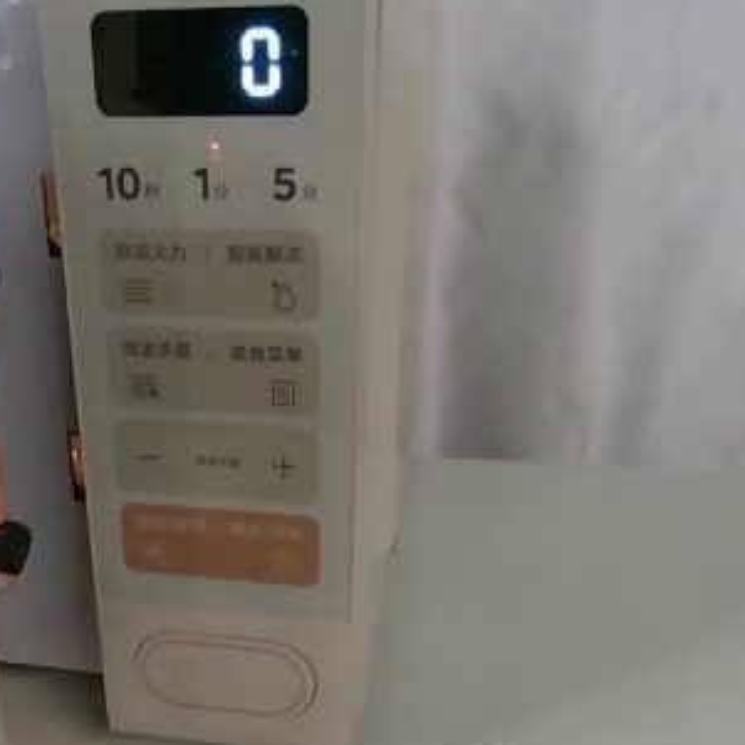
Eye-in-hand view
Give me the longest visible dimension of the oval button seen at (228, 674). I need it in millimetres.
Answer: 57 millimeters
